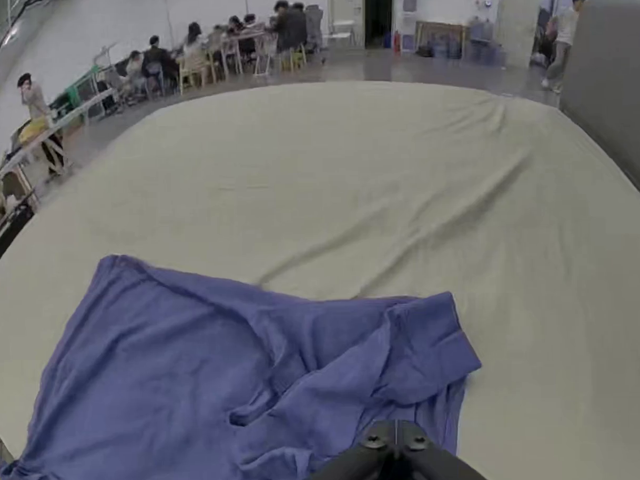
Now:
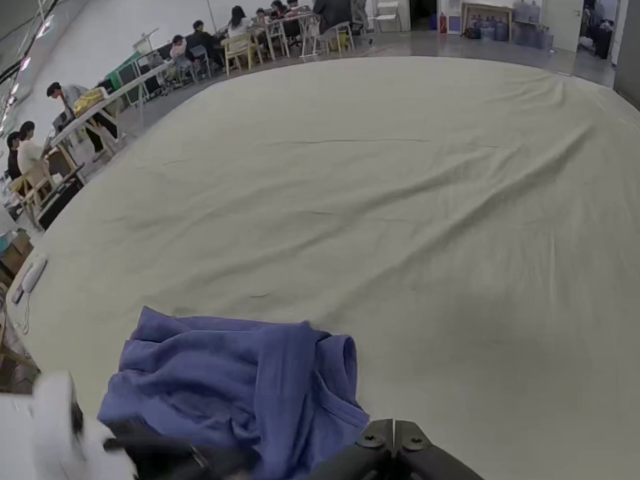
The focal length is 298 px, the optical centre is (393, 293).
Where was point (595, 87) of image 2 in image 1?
[541, 108]
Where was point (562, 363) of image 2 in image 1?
[467, 444]
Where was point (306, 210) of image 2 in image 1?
[214, 271]
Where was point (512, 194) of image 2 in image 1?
[429, 245]
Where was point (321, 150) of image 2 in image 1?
[238, 196]
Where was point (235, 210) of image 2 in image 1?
[151, 268]
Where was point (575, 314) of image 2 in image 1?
[486, 387]
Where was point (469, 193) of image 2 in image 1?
[380, 247]
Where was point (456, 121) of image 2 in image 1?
[381, 157]
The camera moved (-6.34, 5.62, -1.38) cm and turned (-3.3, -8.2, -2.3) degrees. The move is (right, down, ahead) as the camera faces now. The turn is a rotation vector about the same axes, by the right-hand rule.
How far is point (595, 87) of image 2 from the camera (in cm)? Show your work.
Match in image 1: (541, 108)
Lens distortion: too large to triangulate
Estimated depth: about 79.0 cm
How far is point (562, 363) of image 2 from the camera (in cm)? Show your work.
Match in image 1: (467, 444)
Lens distortion: too large to triangulate
Estimated depth: about 24.3 cm
